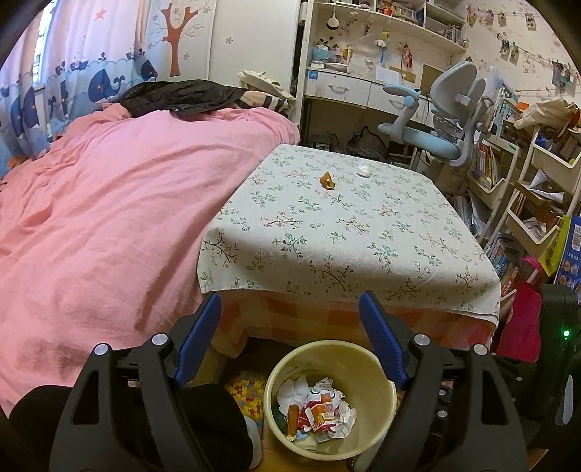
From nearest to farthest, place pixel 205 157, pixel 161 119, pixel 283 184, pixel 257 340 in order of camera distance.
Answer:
pixel 205 157 → pixel 283 184 → pixel 257 340 → pixel 161 119

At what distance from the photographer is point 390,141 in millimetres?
1725

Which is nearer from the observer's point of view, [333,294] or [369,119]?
[333,294]

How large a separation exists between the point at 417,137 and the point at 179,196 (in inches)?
36.34

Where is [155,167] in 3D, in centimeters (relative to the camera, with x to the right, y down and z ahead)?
(-22.8, -11.6, 32.1)

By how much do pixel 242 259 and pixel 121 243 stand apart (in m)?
0.16

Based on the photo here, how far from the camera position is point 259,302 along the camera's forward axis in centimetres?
39.0

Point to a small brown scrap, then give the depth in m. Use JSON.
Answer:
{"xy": [326, 180], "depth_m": 0.450}

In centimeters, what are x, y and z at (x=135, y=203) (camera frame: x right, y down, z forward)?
(-20.6, -4.3, 24.8)

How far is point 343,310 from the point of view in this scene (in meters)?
0.35

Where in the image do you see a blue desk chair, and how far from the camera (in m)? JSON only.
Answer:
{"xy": [436, 120], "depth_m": 0.692}

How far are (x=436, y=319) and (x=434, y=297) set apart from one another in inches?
3.56

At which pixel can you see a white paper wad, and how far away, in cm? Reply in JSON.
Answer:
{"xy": [364, 170], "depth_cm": 54.0}

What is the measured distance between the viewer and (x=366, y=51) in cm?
131.4

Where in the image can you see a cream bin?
[378, 366]

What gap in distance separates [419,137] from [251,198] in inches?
31.94

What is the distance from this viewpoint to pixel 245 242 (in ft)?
0.95

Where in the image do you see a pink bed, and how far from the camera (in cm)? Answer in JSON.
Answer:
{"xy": [109, 218], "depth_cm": 21.8}

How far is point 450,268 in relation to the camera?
0.27 m

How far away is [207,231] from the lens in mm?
292

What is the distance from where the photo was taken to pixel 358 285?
0.29m

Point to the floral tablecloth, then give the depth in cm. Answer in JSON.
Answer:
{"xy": [344, 235], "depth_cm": 31.4}

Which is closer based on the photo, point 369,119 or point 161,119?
point 161,119
